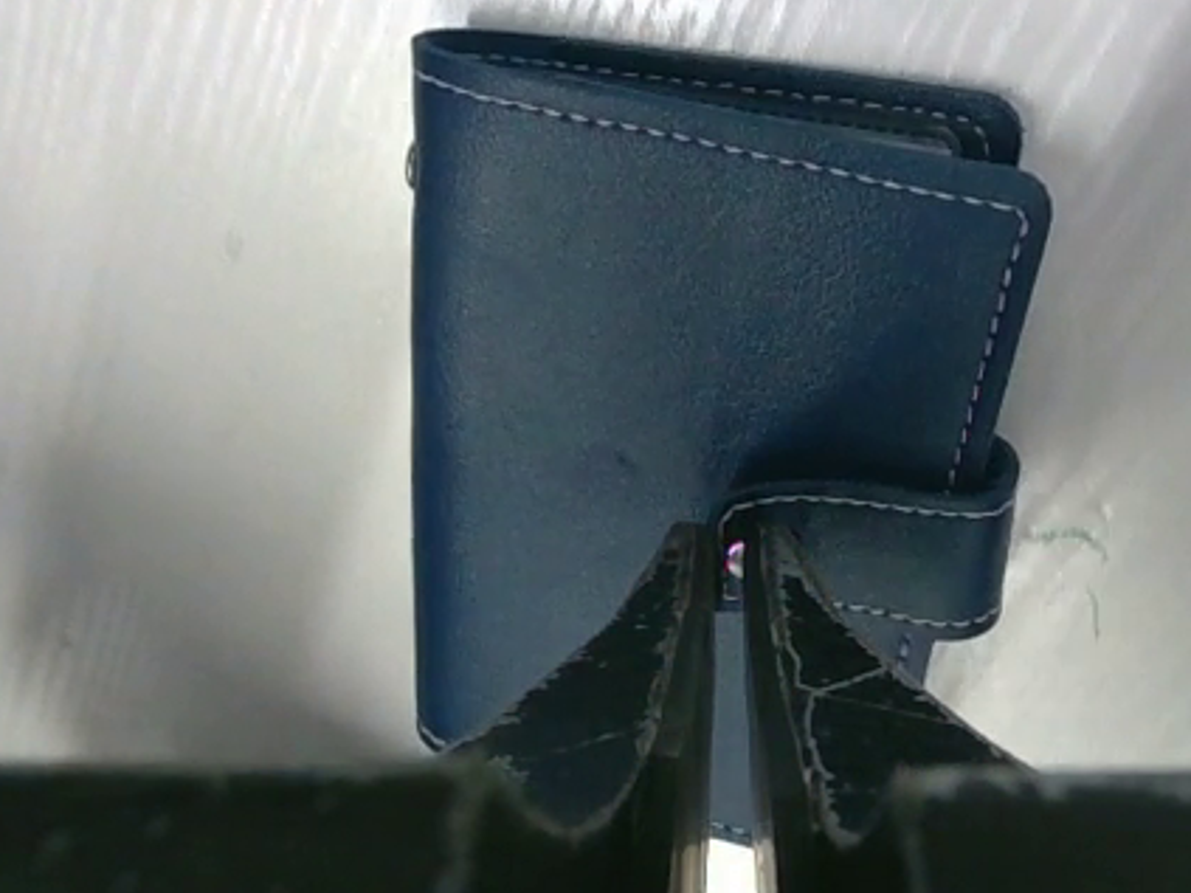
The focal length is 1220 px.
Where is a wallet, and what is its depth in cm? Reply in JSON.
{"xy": [733, 235], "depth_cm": 14.0}
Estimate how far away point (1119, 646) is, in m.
0.165
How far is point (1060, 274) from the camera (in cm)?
14.6
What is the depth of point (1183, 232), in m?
0.140
